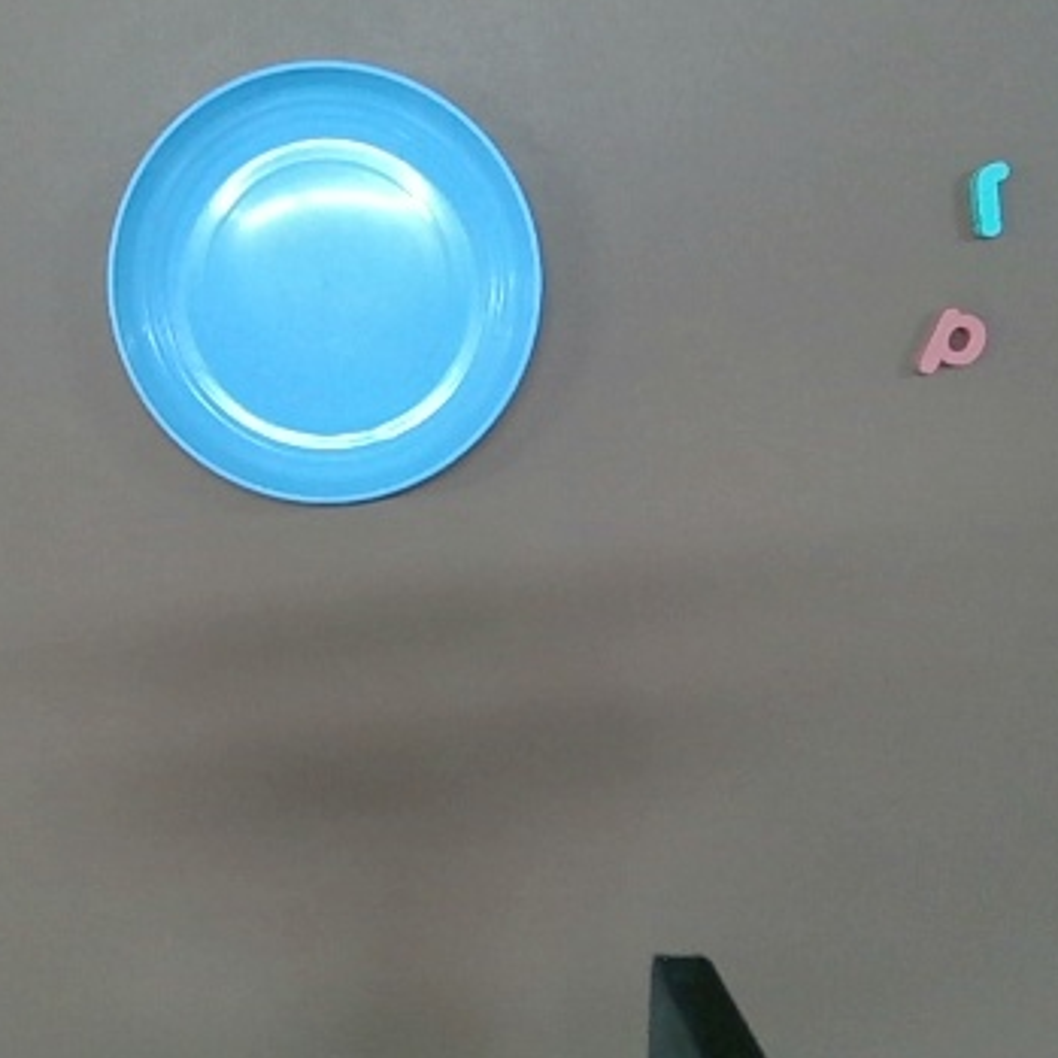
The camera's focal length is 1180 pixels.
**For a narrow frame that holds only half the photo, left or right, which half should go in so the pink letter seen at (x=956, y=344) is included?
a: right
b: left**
a: right

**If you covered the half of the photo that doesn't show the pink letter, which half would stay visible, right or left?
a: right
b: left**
a: right

